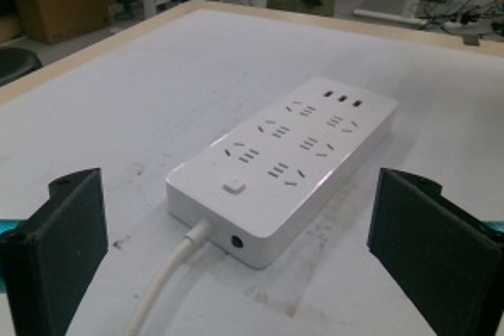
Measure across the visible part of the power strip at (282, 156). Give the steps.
Physical size: about 9.2 cm
Opposite edges: (244, 121), (328, 199)
Apparent size = sqrt((328 - 244)^2 + (199 - 121)^2) = 115 px
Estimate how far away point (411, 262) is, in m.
0.088
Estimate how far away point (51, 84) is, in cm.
43.3
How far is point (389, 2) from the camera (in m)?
2.828
